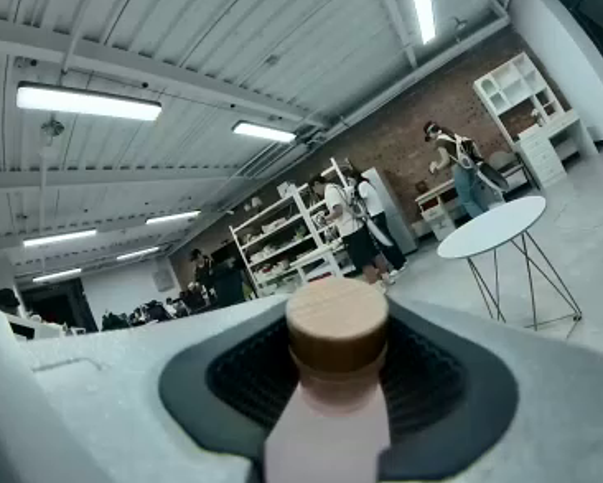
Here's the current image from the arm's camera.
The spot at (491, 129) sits 118.3 inches from the camera.
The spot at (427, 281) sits 96.5 inches from the camera.
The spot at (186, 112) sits 105.2 inches from the camera.
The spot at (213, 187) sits 207.1 inches from the camera.
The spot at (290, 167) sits 206.4 inches from the camera.
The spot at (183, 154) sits 142.4 inches from the camera.
